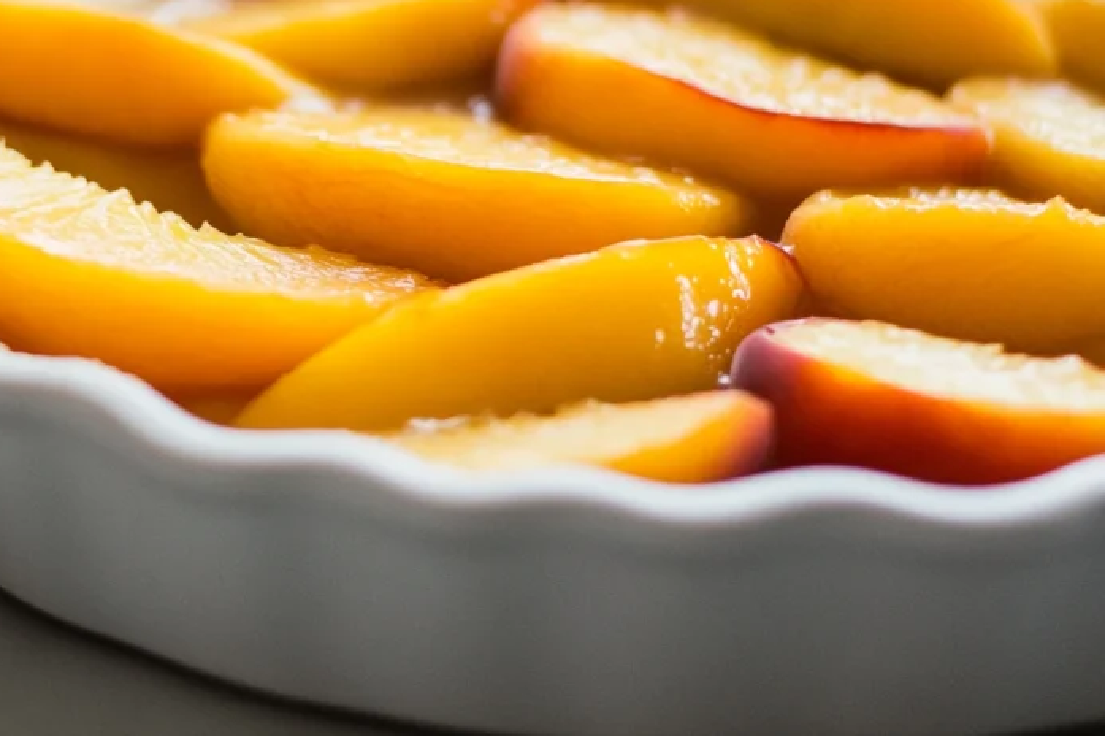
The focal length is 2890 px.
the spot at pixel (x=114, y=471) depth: 30.8 cm
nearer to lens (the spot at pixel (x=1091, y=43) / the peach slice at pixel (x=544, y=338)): the peach slice at pixel (x=544, y=338)
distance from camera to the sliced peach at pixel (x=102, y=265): 32.4 cm
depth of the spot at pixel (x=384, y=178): 34.5 cm
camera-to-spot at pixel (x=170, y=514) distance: 30.9 cm
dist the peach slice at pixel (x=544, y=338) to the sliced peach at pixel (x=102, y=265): 5.0 cm
